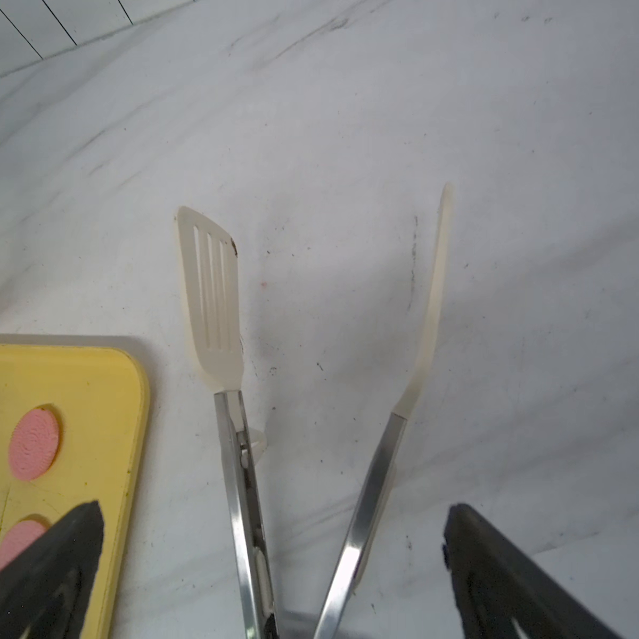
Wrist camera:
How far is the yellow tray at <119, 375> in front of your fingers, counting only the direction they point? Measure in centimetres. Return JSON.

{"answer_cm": 13.5}

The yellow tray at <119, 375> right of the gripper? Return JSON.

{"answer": false}

